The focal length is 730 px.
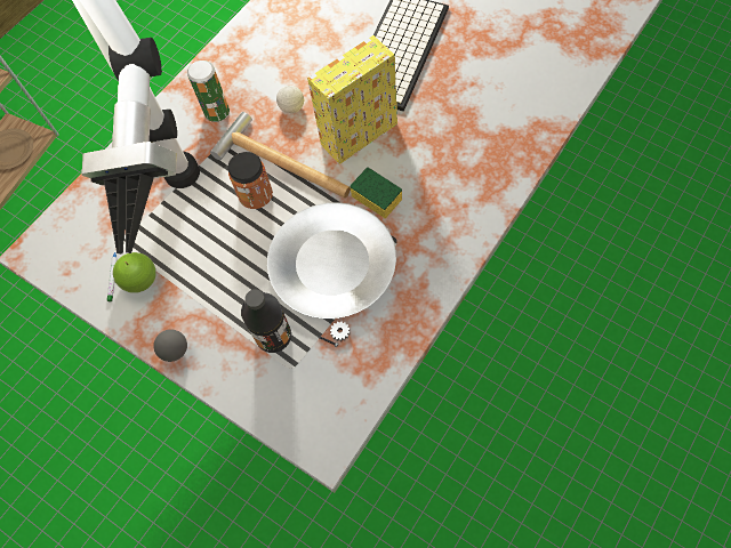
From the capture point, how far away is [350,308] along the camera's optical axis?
52.24 inches

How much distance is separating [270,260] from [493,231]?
1.405 ft

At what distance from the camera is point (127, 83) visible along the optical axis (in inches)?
41.04

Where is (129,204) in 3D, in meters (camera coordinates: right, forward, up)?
(-0.322, 1.021, 0.094)

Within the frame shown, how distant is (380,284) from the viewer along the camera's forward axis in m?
1.343

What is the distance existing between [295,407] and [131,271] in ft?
1.250

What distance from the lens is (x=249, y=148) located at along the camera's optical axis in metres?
1.485

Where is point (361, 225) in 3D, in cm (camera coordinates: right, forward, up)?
(-0.7, 140.4, 9.3)

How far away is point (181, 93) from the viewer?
5.181 ft

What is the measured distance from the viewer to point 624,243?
2.243m

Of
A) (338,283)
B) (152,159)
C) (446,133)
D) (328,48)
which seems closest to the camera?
(152,159)

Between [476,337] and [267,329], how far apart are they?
1053 millimetres

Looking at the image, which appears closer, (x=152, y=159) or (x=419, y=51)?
(x=152, y=159)

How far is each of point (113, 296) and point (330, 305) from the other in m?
0.406

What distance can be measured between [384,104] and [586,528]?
48.71 inches

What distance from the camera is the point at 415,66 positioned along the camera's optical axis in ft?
5.092

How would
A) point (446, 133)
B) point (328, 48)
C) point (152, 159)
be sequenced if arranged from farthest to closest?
point (328, 48), point (446, 133), point (152, 159)

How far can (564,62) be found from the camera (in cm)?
155.6

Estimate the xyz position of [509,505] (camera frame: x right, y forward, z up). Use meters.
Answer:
(0.387, 1.940, -0.620)

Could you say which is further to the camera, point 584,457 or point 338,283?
point 584,457

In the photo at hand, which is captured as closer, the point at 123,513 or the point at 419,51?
the point at 419,51

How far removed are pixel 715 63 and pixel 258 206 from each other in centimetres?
190.3

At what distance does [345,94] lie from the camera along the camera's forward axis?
1314 millimetres
